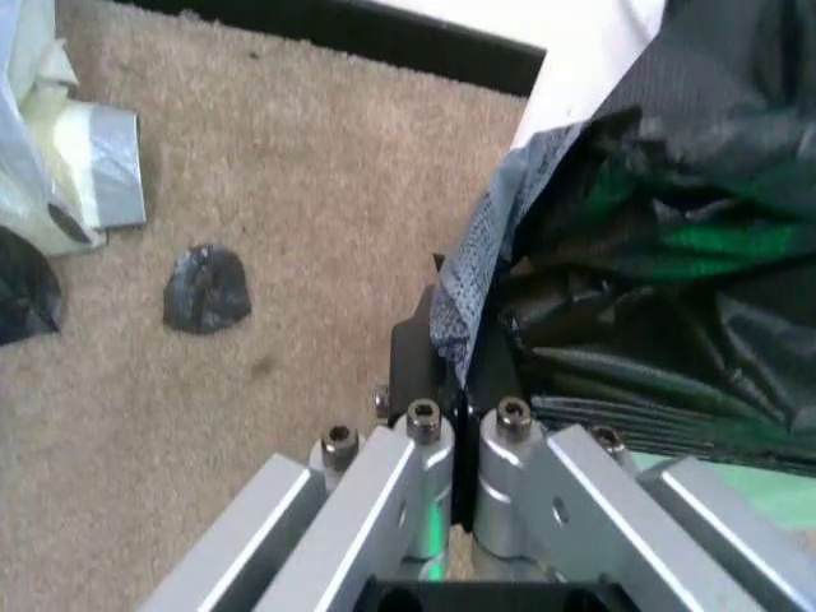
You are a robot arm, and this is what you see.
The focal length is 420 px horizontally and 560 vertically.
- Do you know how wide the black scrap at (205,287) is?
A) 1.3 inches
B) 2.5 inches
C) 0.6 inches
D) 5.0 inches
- B
